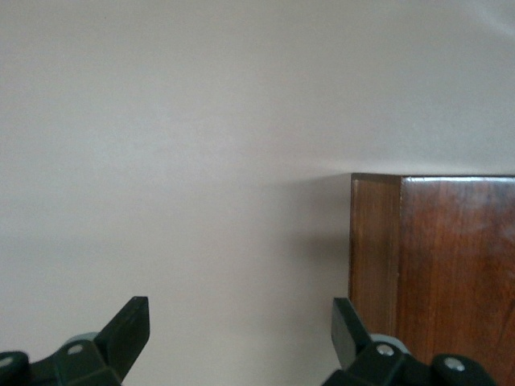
left or right for the box at pixel (x=450, y=265)
right
From the camera, how far is the box at pixel (x=450, y=265)?
35.2 cm
